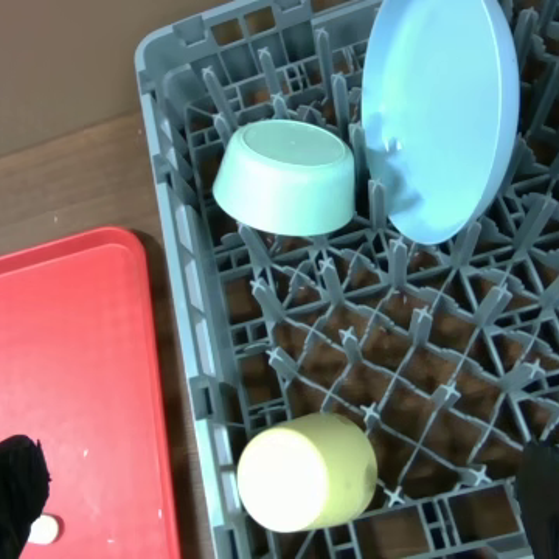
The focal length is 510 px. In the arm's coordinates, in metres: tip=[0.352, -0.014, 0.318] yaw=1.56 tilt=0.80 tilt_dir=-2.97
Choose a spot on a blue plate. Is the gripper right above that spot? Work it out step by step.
Blue plate: at (440, 83)
Where the gripper would land: (347, 465)
Offset right in the picture ≈ 0.076 m
Offset up in the picture ≈ 0.254 m
Picture right, in the arm's axes = (cos(yaw), sin(yaw)) = (cos(1.56), sin(1.56)) = (0.011, 1.000)
Picture up, in the arm's axes = (-sin(yaw), cos(yaw)) = (-1.000, 0.011)
Move = offset right * picture right + offset up * picture up = 0.076 * (0.011, 1.000) + 0.254 * (-1.000, 0.011) = (-0.253, 0.079) m
Target = tip + move = (0.352, -0.014) + (-0.253, 0.079) = (0.099, 0.065) m
Length of the move = sqrt((-0.253)^2 + 0.079^2) = 0.265 m
Lined up (within 0.02 m)? 0.265 >= 0.02, so no
